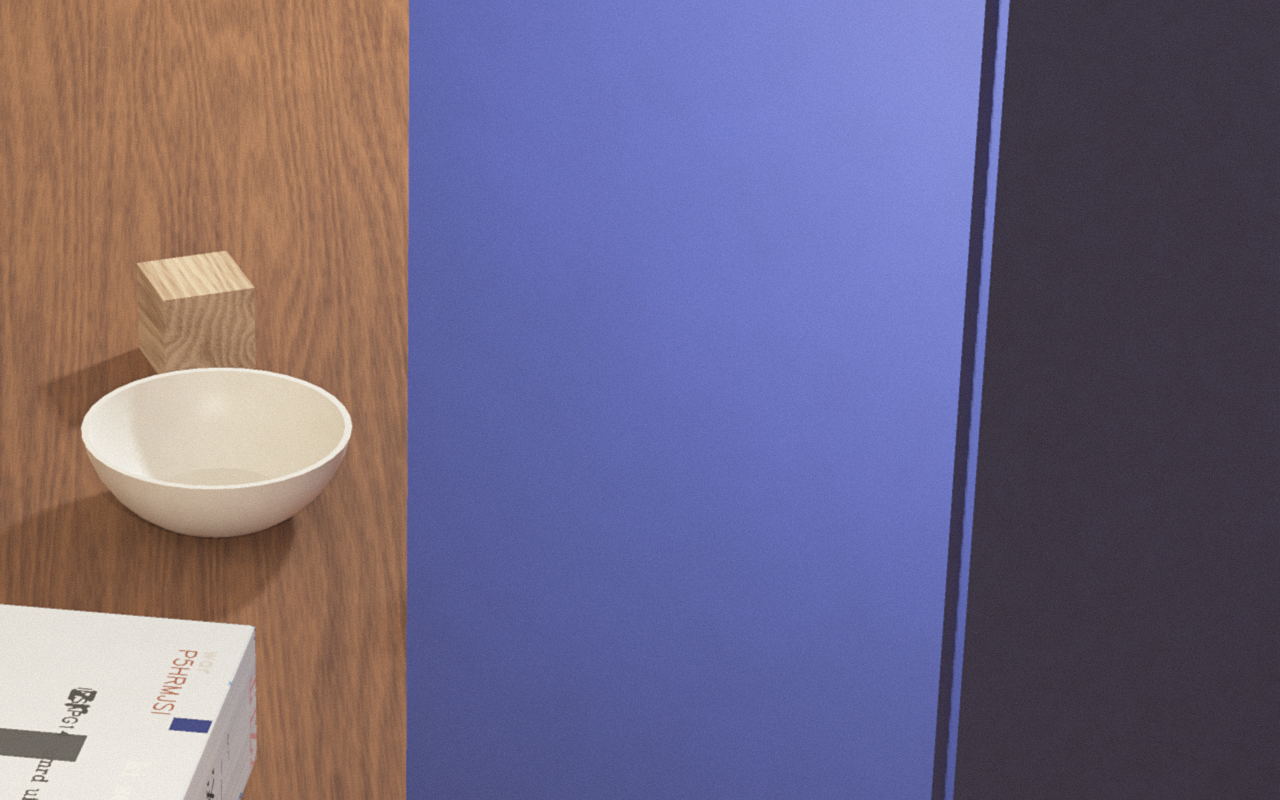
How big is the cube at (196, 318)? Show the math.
True size ≈ 5.8 cm
Edge pixels: (193, 255), (199, 368)
Size in pixels = √((199 − 193)² + (368 − 255)²) = 113 px
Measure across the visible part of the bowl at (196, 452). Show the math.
True size ≈ 11.4 cm
Edge pixels: (87, 452), (345, 452)
Size in pixels = 345 − 87 = 258 px
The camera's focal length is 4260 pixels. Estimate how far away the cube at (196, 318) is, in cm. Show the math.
Depth = focal length × true size / size in pixels = 4260 × 5.8 / 113 = 218.7 cm
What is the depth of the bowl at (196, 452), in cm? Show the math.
Depth = focal length × true size / size in pixels = 4260 × 11.4 / 258 = 188.2 cm
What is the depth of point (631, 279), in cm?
142.3
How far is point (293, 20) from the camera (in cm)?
247.3
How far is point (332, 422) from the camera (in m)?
1.935
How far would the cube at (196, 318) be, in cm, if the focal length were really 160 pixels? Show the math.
Depth = focal length × true size / size in pixels = 160 × 5.8 / 113 = 8.2 cm
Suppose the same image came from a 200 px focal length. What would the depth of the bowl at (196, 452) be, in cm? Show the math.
Depth = focal length × true size / size in pixels = 200 × 11.4 / 258 = 8.8 cm
